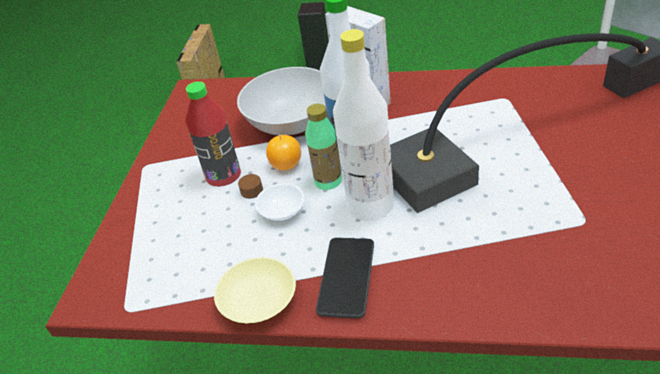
Measured from the camera, the bottle seen at [322, 148] is ninety-seven centimetres away.
Measured from the camera, the point at [425, 158] is ninety-eight centimetres away.
Measured from the camera, the bowl seen at [254, 290] is eighty-eight centimetres away.
Measured from the camera, the point at [186, 53] is two hundred seventy-seven centimetres away.
Measured from the camera, the point at [498, 60] is ninety-eight centimetres away.
Measured from the camera, the point at [481, 226] is ninety-three centimetres away.
Relative to the camera, the point at [207, 203] sits at a depth of one hundred four centimetres.
From the lens, the point at [602, 65] is about one hundred nineteen centimetres away.
